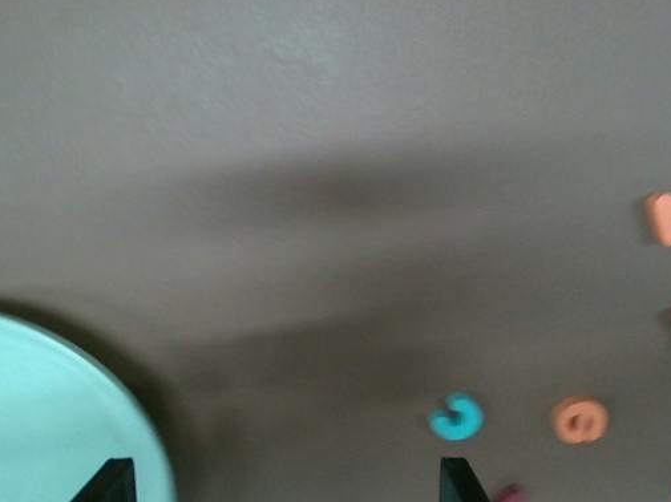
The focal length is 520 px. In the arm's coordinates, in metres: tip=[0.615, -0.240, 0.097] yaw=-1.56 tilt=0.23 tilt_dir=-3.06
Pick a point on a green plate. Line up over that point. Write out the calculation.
Green plate: at (8, 415)
Where the gripper would land: (297, 334)
Error right in the image ≈ -0.152 m
Error up in the image ≈ -0.039 m
Image right, in the arm's axes = (cos(yaw), sin(yaw)) = (cos(-1.56), sin(-1.56)) = (0.011, -1.000)
Image up, in the arm's axes = (-sin(yaw), cos(yaw)) = (1.000, 0.011)
Move = error right × image right + error up × image up = -0.152 × (0.011, -1.000) + (-0.039) × (1.000, 0.011) = (-0.041, 0.152) m
Goal = tip + move = (0.615, -0.240) + (-0.041, 0.152) = (0.574, -0.088) m
Distance to move = √((-0.041)² + 0.152²) = 0.157 m
Lined up already (within 0.02 m)? 0.157 ≥ 0.02, so no
